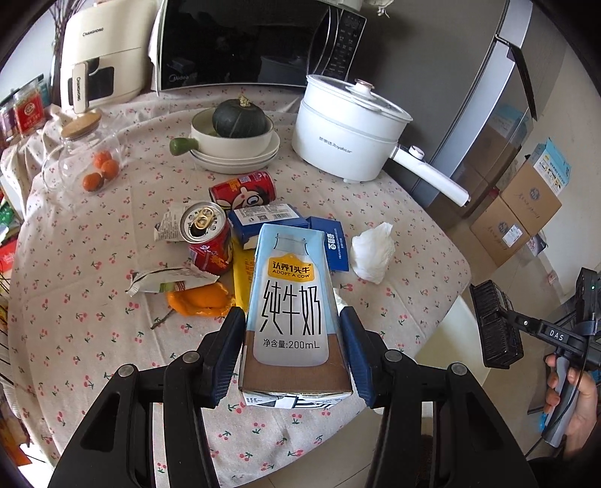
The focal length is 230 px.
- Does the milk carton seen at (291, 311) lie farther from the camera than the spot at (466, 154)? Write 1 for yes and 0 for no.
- 0
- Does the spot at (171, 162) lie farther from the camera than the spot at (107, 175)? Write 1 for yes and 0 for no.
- 1
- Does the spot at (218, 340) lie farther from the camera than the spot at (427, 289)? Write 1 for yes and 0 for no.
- 0
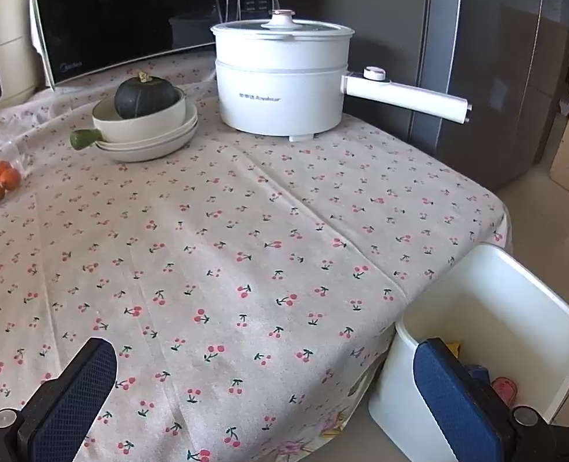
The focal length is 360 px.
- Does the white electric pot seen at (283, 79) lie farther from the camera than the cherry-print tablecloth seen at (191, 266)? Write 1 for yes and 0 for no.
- 1
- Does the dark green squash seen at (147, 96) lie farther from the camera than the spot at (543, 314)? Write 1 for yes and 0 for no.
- 1
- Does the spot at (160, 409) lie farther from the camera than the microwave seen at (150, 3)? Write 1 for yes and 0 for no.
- 0
